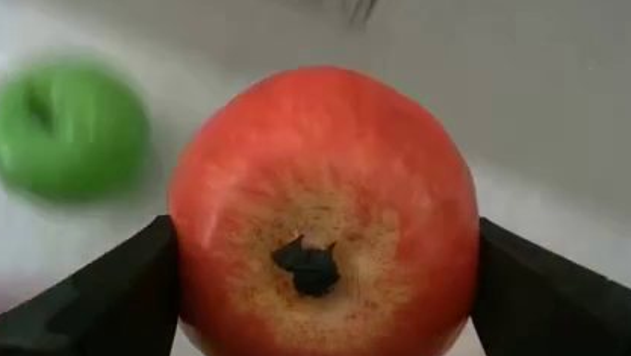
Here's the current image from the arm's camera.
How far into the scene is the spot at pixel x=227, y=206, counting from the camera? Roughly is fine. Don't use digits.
eighty-two millimetres
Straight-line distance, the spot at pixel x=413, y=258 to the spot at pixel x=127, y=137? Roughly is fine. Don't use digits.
one hundred eighty-four millimetres
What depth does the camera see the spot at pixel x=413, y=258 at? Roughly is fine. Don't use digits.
eighty-two millimetres
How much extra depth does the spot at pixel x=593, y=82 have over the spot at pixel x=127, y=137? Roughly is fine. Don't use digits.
sixty-three millimetres
